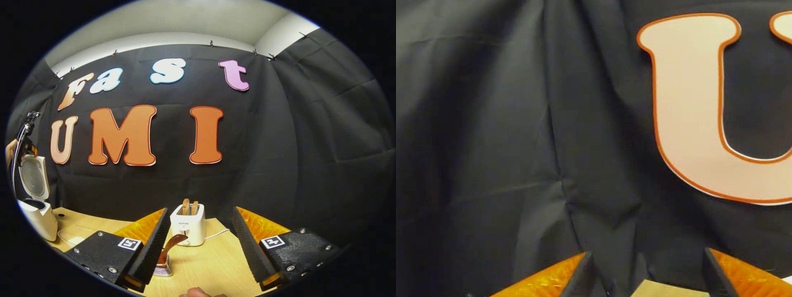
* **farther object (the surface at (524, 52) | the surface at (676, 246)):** the surface at (524, 52)
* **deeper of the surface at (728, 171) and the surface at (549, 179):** the surface at (549, 179)
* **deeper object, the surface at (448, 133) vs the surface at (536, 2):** the surface at (536, 2)
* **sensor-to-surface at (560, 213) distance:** 51 centimeters
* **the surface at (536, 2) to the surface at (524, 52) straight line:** 20 centimeters
